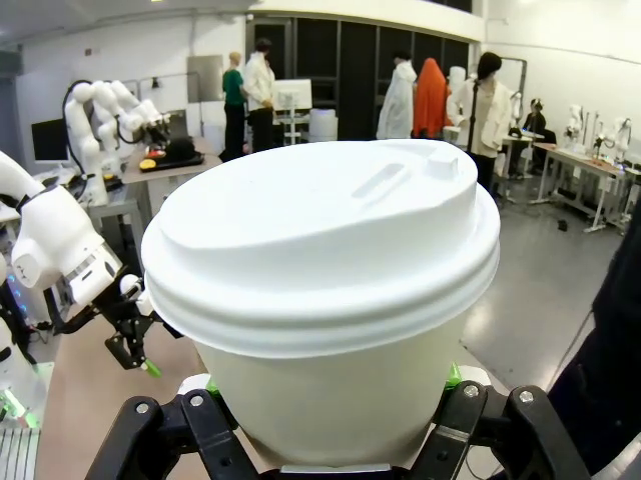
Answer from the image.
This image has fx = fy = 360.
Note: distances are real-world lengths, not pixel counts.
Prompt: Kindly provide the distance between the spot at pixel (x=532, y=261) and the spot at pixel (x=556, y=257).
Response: 1.2 feet

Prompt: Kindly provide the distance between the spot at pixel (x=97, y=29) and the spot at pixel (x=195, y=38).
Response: 5.8 feet

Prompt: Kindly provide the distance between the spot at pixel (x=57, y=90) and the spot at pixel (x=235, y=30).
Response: 10.6 feet

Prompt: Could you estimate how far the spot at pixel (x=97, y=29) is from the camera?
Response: 14.6 feet

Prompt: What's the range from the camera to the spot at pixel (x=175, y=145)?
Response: 6.5 feet

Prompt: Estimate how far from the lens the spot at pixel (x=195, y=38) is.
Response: 17.4 feet

